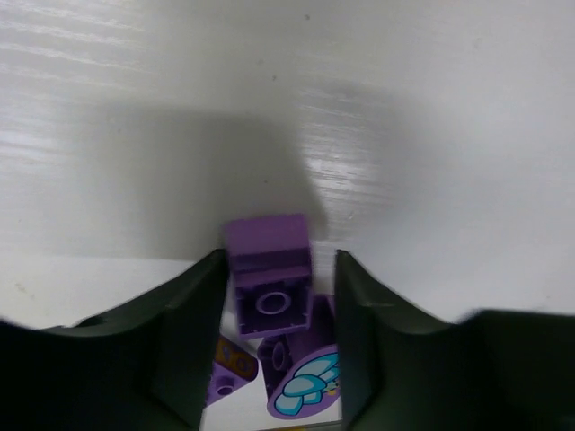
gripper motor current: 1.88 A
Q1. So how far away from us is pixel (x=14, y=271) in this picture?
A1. I'd say 13.0 cm.

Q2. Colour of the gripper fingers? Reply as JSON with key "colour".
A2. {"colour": "black"}

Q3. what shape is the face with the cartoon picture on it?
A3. It's rounded, roughly a circle.

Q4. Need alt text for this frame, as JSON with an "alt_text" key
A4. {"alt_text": "Wrist camera view of a gripper over a few toy blocks on a pale surface"}

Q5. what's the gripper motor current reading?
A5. The gripper motor current is 1.88 A.

